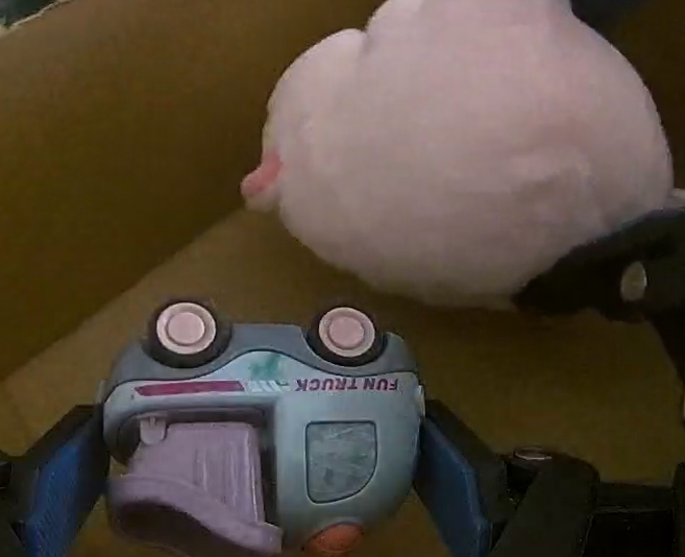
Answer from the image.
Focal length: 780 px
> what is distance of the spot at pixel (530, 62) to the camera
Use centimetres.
14.3 centimetres.
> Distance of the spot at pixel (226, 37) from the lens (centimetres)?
19.9 centimetres.
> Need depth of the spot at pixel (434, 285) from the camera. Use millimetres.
170 millimetres.
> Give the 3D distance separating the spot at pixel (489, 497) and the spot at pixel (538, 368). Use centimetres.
12.2 centimetres.
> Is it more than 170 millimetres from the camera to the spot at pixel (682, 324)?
No.
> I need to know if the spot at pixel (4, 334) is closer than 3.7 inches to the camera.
No.
